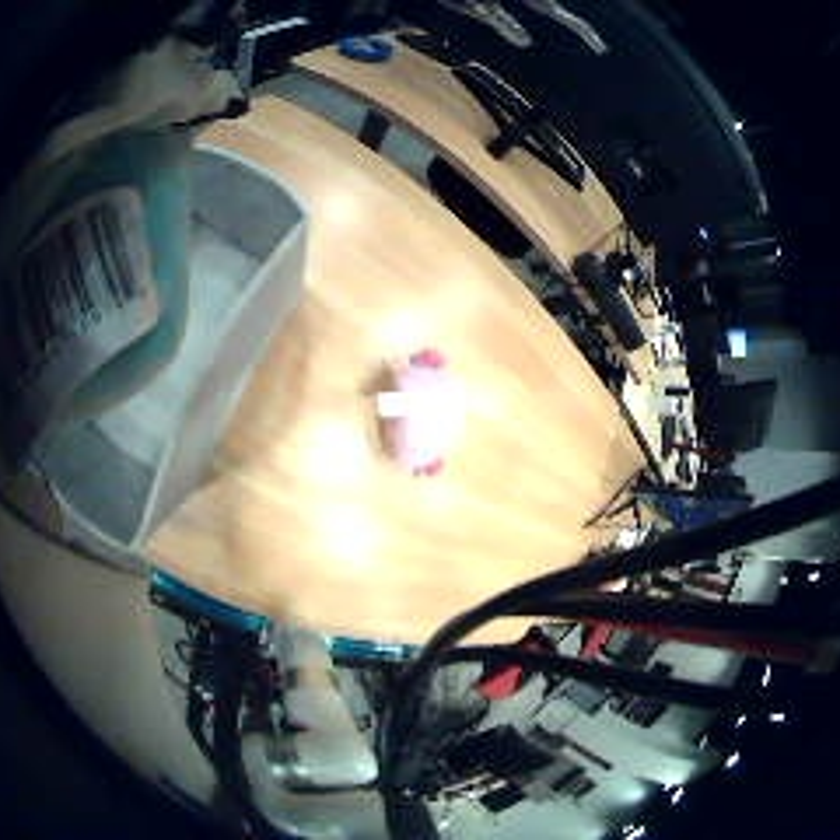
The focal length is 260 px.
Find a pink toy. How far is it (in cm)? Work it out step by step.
Position in the image: (418, 411)
Endpoints: (379, 413), (456, 413)
Size in pixels = 456 - 379 = 77 px
True size ≈ 9.5 cm
Distance = focal length × true size / size in pixels = 260 × 9.5 / 77 = 32.1 cm
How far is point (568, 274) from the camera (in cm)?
50.0
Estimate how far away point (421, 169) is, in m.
1.206
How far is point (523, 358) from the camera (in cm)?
50.9
